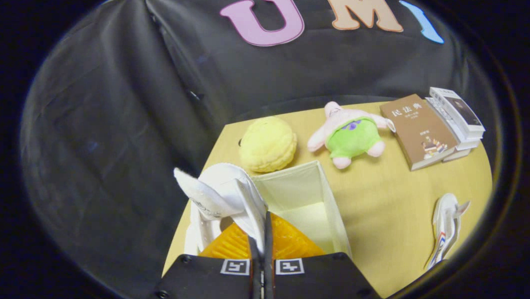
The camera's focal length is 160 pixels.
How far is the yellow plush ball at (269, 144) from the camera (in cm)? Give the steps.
True span ≈ 14.9 cm
Opposite edges: (240, 144), (296, 144)
Span in the image = 296 - 240 = 56 px
Depth = focal length * true span / span in the image = 160 * 14.9 / 56 = 42.6 cm
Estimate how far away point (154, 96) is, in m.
0.58
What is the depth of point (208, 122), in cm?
84.5
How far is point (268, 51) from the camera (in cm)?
58.2
